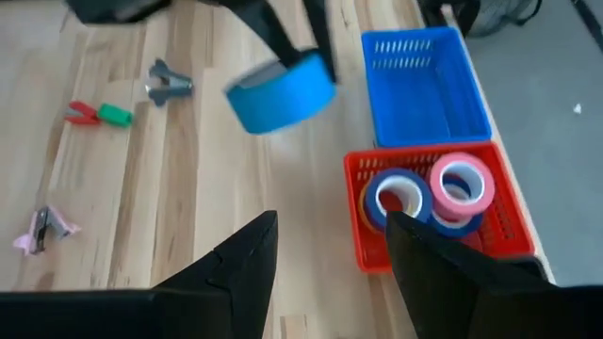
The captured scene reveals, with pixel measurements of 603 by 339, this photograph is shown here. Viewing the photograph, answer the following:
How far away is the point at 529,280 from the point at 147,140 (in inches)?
15.93

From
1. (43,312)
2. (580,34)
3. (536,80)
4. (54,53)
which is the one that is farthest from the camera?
(580,34)

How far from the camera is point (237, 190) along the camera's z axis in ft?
1.14

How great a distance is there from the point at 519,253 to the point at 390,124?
0.621ft

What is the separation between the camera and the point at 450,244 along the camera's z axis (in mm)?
76

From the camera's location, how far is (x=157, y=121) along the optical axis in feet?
1.27

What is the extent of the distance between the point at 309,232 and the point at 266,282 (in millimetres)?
246

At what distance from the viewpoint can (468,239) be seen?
12.32 inches

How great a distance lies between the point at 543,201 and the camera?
1.20m

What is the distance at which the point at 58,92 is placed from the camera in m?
0.41

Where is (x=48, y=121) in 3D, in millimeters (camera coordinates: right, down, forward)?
(-338, -62, 392)

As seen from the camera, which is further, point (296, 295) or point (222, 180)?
point (222, 180)

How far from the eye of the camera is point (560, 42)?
5.022 ft

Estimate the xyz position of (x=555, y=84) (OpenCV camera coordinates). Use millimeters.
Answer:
(1181, -405, 1425)

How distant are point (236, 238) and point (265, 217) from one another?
0.02 metres

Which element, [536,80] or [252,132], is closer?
[252,132]

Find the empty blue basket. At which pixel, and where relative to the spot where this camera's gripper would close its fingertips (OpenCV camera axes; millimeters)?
(426, 84), offset (145, -130, 284)

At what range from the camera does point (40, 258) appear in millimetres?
324
